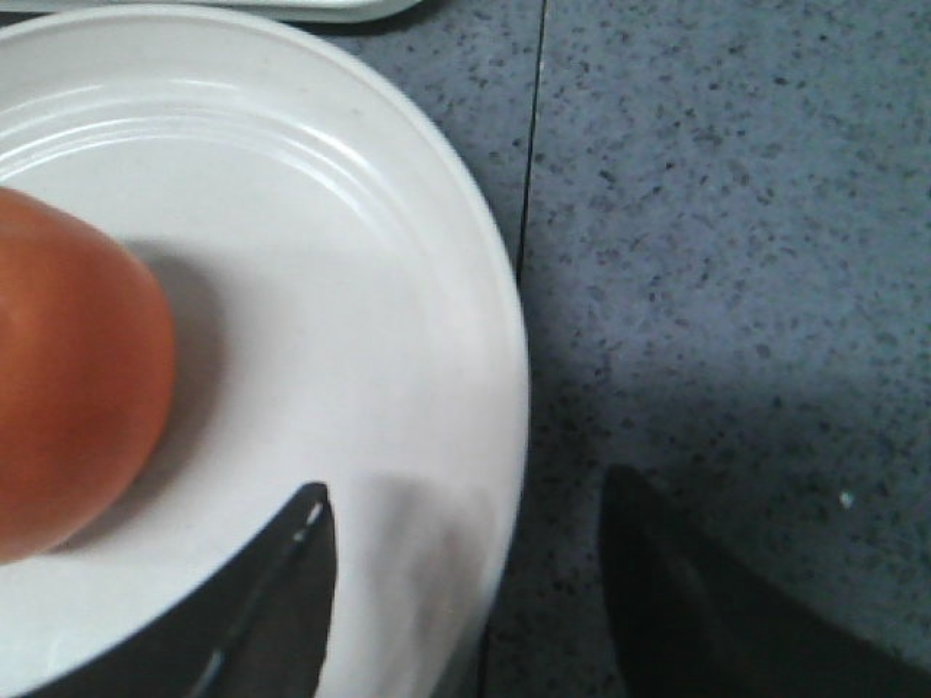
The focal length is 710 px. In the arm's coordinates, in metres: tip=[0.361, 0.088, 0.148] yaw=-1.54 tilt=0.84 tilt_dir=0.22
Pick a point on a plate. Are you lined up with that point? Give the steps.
Plate: at (312, 226)
Spot straight below the gripper: (474, 526)
Error right in the picture ≈ -0.037 m
Error up in the picture ≈ 0.072 m
Picture right, in the arm's axes = (cos(yaw), sin(yaw)) = (cos(-1.54), sin(-1.54)) = (0.031, -1.000)
Picture up, in the arm's axes = (-sin(yaw), cos(yaw)) = (1.000, 0.031)
Move = error right * picture right + error up * picture up = -0.037 * (0.031, -1.000) + 0.072 * (1.000, 0.031) = (0.071, 0.039) m
New position = tip + move = (0.361, 0.088) + (0.071, 0.039) = (0.432, 0.127) m
Distance to move = sqrt(0.071^2 + 0.039^2) = 0.081 m
Lined up (within 0.02 m)? 0.081 >= 0.02, so no
